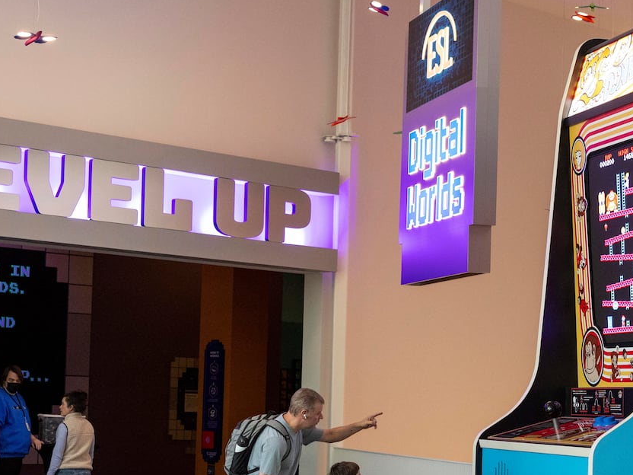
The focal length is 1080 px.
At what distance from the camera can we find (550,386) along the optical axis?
5.82 meters

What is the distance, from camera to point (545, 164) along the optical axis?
10450 millimetres

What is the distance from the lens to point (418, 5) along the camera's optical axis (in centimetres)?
986

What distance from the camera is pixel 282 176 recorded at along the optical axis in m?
8.85

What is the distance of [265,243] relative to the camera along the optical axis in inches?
343

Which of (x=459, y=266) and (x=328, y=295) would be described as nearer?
(x=459, y=266)

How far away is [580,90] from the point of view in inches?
237

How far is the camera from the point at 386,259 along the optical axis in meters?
9.38

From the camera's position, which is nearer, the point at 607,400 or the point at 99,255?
the point at 607,400

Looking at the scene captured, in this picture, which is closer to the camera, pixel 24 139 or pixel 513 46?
pixel 24 139

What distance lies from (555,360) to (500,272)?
169 inches

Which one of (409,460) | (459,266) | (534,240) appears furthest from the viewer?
(534,240)

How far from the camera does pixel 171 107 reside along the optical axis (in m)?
8.60

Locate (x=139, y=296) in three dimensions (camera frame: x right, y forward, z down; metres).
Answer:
(-1.92, 11.69, 0.64)

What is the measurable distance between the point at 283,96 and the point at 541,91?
9.20 feet

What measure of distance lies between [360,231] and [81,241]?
2465mm

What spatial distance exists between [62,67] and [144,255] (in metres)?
1.54

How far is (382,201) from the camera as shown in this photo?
30.8 ft

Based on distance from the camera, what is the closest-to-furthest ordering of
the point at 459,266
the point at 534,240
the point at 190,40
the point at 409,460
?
the point at 459,266, the point at 409,460, the point at 190,40, the point at 534,240

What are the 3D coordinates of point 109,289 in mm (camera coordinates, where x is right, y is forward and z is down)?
(-2210, 11501, 557)

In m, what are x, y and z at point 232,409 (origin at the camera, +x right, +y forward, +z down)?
(-0.81, 10.29, 1.65)

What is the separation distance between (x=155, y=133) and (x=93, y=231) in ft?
3.30

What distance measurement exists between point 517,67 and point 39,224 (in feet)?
16.1
